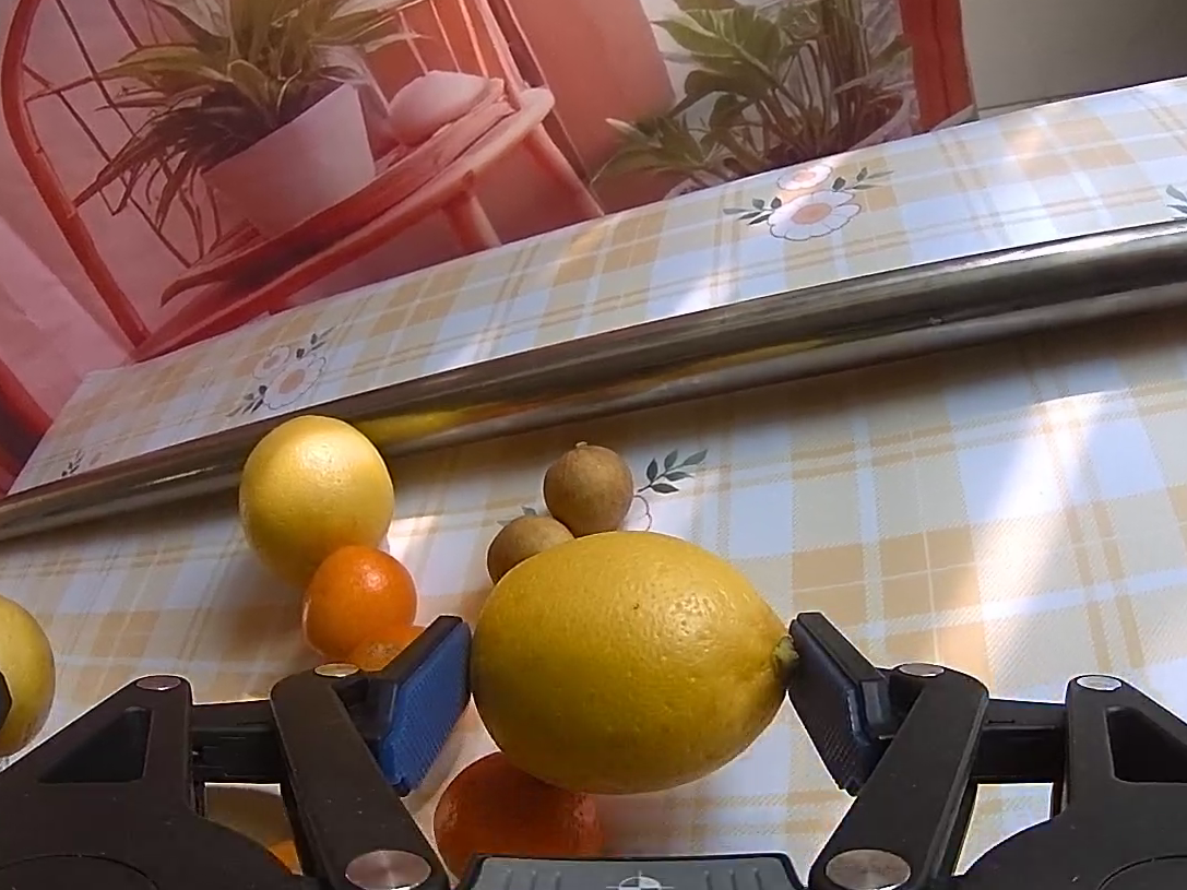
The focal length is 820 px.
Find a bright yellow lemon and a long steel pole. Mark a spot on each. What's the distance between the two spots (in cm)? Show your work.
Bright yellow lemon: pixel (630, 662), depth ~ 11.8 cm
Long steel pole: pixel (778, 323), depth ~ 24.4 cm
Difference in the image plane ~ 8.2 cm
Depth difference = 24.4 - 11.8 = 12.6 cm
Straight-line distance = sqrt(difference in the image plane**2 + depth difference**2) = sqrt(8.2**2 + 12.6**2) = 15.0 cm
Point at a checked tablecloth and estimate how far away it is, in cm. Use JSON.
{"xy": [1160, 553], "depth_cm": 17.1}
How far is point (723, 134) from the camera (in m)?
0.766
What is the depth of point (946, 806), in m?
0.065
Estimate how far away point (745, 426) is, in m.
0.257
